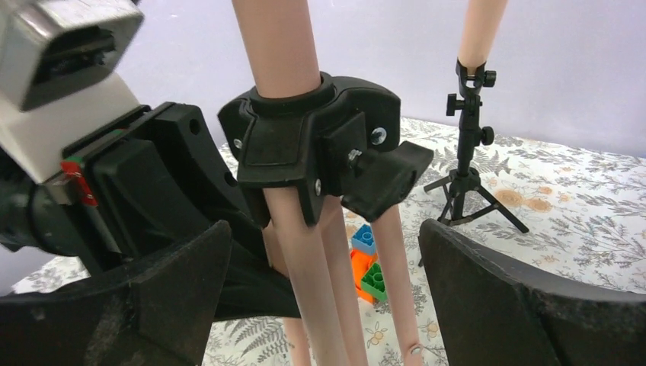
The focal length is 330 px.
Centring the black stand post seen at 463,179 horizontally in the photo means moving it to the left.
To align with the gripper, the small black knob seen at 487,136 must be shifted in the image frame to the left.
